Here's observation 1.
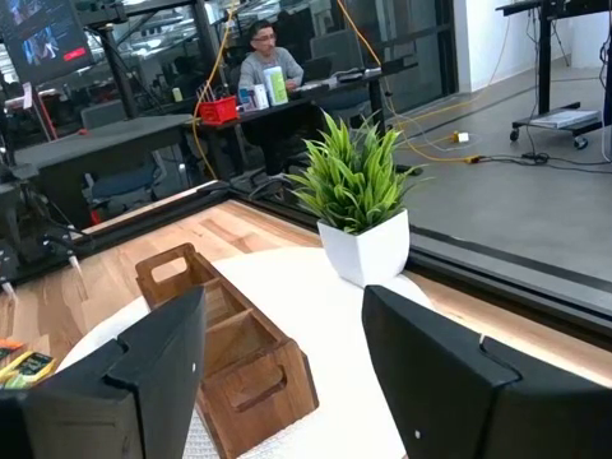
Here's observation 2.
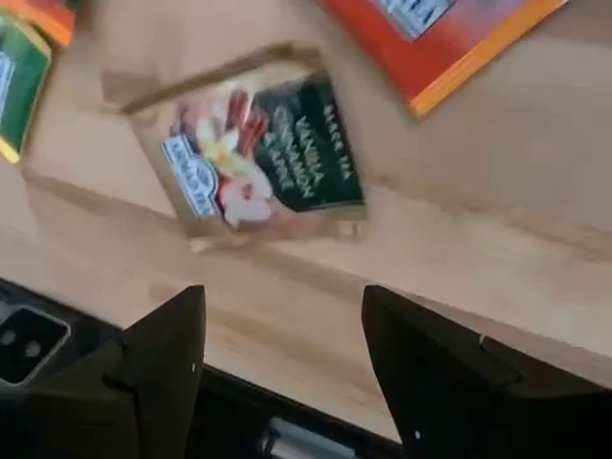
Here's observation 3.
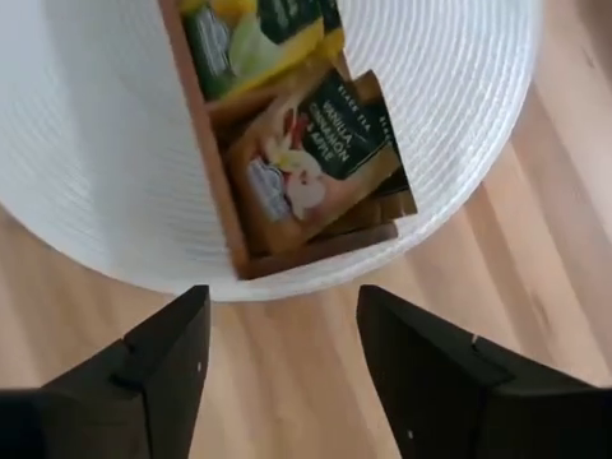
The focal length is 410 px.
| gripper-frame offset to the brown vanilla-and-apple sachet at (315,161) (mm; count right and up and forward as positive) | [+17, +20, +85] |
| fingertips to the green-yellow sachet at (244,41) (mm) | 144 |
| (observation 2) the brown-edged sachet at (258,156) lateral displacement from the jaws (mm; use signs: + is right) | -8 |
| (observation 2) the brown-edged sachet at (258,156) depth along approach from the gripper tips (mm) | 47 |
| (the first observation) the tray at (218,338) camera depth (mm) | 331 |
